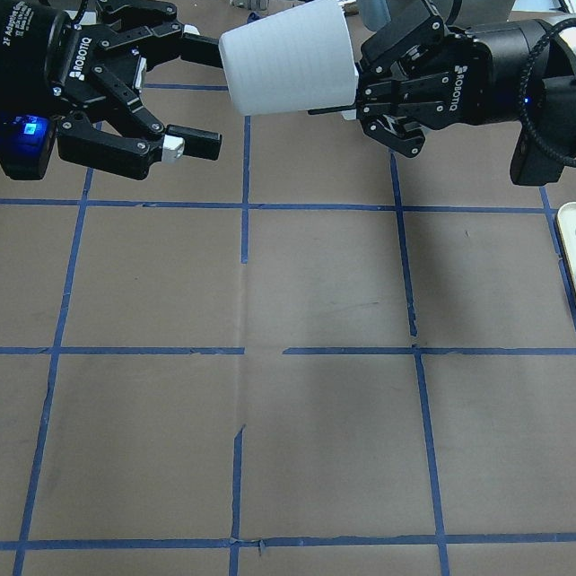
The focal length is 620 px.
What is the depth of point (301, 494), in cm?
76.4
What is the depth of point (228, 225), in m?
0.949
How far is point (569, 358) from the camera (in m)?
0.868
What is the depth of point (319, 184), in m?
0.998
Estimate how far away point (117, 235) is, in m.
0.935
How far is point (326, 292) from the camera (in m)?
0.902
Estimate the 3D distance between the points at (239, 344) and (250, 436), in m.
0.127
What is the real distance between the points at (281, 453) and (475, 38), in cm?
54.5
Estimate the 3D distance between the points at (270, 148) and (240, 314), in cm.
30.2
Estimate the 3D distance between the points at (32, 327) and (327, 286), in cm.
41.2
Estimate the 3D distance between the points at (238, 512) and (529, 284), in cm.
52.6
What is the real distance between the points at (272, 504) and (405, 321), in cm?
30.6
